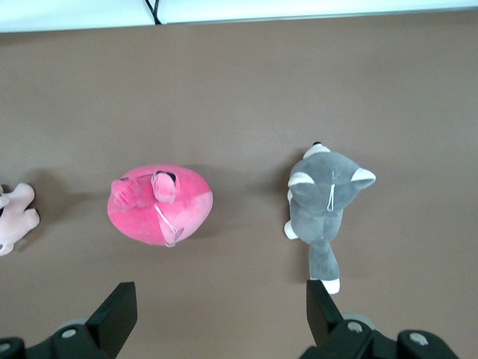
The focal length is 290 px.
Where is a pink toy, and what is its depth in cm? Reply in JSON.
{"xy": [160, 204], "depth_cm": 46.8}
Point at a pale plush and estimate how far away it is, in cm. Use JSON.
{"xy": [15, 217], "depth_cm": 56.7}
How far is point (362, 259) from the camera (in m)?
0.630
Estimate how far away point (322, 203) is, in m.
0.481
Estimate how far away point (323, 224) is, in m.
0.526
